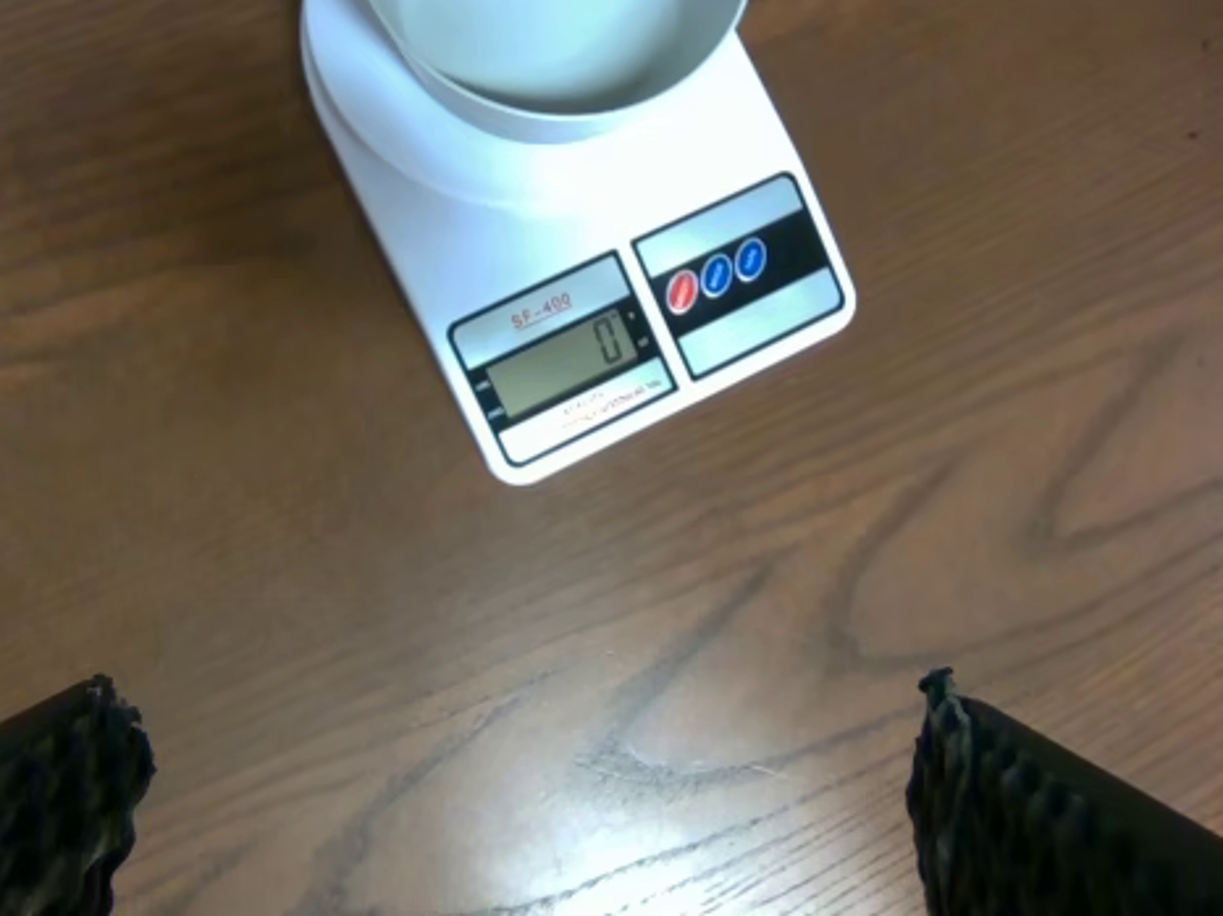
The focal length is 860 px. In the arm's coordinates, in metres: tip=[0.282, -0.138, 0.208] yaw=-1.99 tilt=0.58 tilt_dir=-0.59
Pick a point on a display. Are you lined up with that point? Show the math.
Display: at (586, 353)
Going straight down, the gripper lands at: (466, 603)
Offset right in the image ~ 0.039 m
Offset up in the image ~ 0.089 m
Image right, in the arm's axes = (cos(yaw), sin(yaw)) = (cos(-1.99), sin(-1.99)) = (-0.407, -0.913)
Image up, in the arm's axes = (-sin(yaw), cos(yaw)) = (0.913, -0.407)
Move = offset right * image right + offset up * image up = 0.039 * (-0.407, -0.913) + 0.089 * (0.913, -0.407) = (0.065, -0.072) m
New position = tip + move = (0.282, -0.138) + (0.065, -0.072) = (0.347, -0.210) m
Distance to move = sqrt(0.065**2 + (-0.072)**2) = 0.097 m
Lined up (within 0.02 m)? 0.097 >= 0.02, so no
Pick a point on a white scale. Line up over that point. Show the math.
White scale: at (620, 269)
Going straight down, the gripper lands at: (466, 603)
Offset right in the image ~ 0.051 m
Offset up in the image ~ 0.119 m
Image right, in the arm's axes = (cos(yaw), sin(yaw)) = (cos(-1.99), sin(-1.99)) = (-0.407, -0.913)
Image up, in the arm's axes = (-sin(yaw), cos(yaw)) = (0.913, -0.407)
Move = offset right * image right + offset up * image up = 0.051 * (-0.407, -0.913) + 0.119 * (0.913, -0.407) = (0.088, -0.095) m
New position = tip + move = (0.282, -0.138) + (0.088, -0.095) = (0.370, -0.233) m
Distance to move = sqrt(0.088**2 + (-0.095)**2) = 0.129 m
Already lined up (within 0.02 m)? 0.129 >= 0.02, so no
